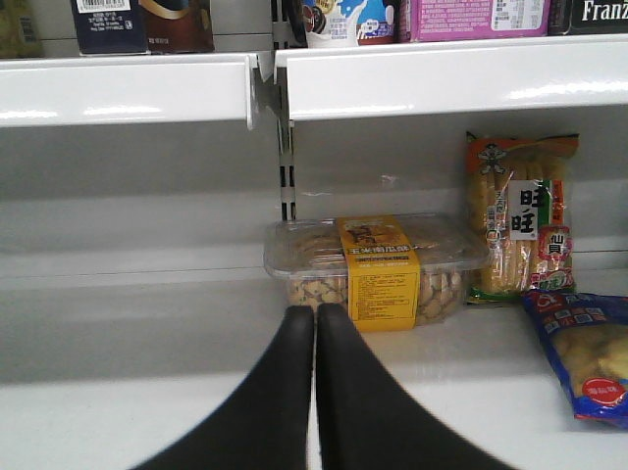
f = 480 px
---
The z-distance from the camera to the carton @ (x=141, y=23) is 286 millimetres.
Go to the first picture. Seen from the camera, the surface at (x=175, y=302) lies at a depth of 617 millimetres.
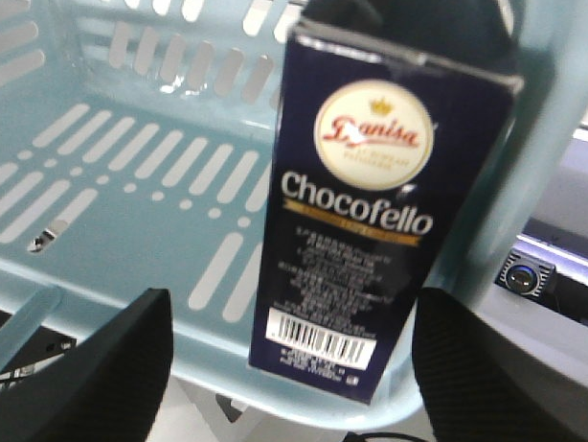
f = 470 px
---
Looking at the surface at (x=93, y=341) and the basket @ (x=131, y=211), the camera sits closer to the surface at (x=93, y=341).
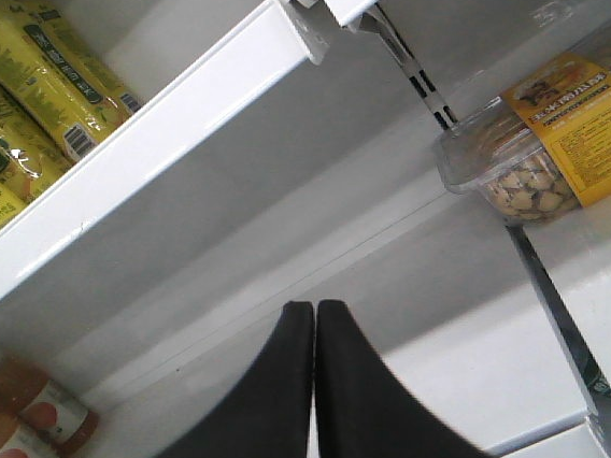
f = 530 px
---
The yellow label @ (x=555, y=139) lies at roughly 424 millimetres from the camera.
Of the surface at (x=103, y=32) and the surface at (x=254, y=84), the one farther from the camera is the surface at (x=103, y=32).
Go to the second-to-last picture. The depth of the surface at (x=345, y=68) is 85 millimetres.
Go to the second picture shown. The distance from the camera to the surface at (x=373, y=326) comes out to 118 millimetres.
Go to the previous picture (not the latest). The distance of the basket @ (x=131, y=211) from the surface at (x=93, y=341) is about 182 millimetres.
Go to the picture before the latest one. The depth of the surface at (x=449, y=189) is 91 millimetres.
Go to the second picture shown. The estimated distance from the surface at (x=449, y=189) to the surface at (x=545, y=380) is 36 millimetres.
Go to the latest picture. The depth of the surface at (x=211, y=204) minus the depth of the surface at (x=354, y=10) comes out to 497 millimetres.
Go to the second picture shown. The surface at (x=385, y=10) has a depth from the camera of 92 millimetres.
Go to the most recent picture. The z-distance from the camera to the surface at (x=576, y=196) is 467 millimetres.
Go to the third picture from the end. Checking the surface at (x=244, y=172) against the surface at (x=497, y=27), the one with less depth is the surface at (x=497, y=27).
